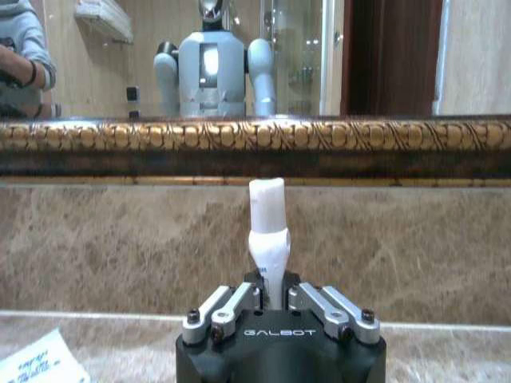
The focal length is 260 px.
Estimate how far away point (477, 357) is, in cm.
25.5
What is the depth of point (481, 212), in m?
0.276
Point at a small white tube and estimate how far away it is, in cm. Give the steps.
Pixel: (268, 238)
Opposite edges: (248, 244), (290, 244)
Span in pixels = 290 − 248 = 42 px
Actual span ≈ 3.3 cm
Depth = focal length × actual span ÷ span in pixels = 260 × 3.3 ÷ 42 = 20.4 cm
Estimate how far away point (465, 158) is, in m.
0.267
